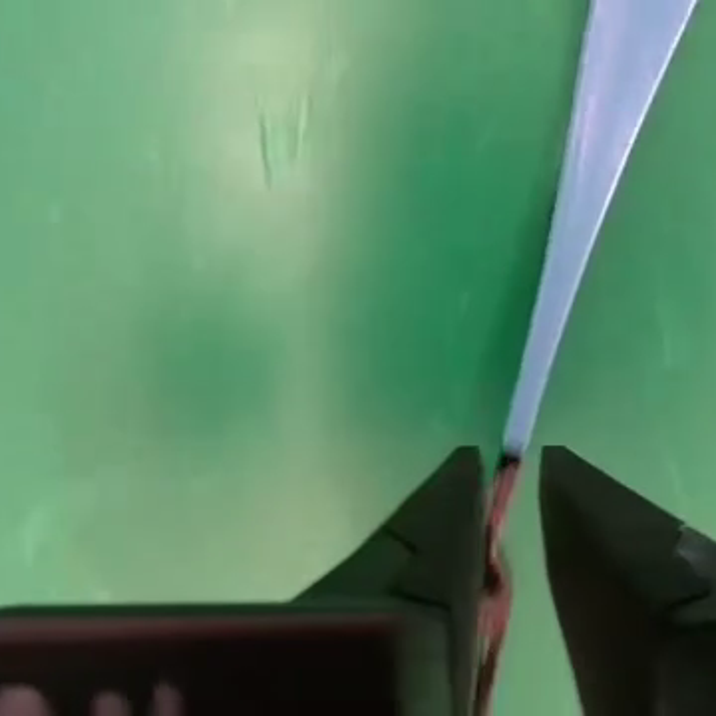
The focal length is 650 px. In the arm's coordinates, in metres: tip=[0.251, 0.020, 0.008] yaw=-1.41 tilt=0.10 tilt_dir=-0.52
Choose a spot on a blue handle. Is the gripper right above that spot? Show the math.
Blue handle: pixel (607, 162)
Going straight down, the gripper lands at: (502, 451)
Offset right in the picture: about 0.017 m
Offset up in the picture: about 0.052 m
Picture right, in the arm's axes = (cos(yaw), sin(yaw)) = (cos(-1.41), sin(-1.41)) = (0.160, -0.987)
Picture up, in the arm's axes = (-sin(yaw), cos(yaw)) = (0.987, 0.160)
Move = offset right * picture right + offset up * picture up = 0.017 * (0.160, -0.987) + 0.052 * (0.987, 0.160) = (0.054, -0.008) m
New position = tip + move = (0.251, 0.020) + (0.054, -0.008) = (0.305, 0.012) m
Distance to move = sqrt(0.054^2 + (-0.008)^2) = 0.055 m
Lined up (within 0.02 m)? 0.055 >= 0.02, so no
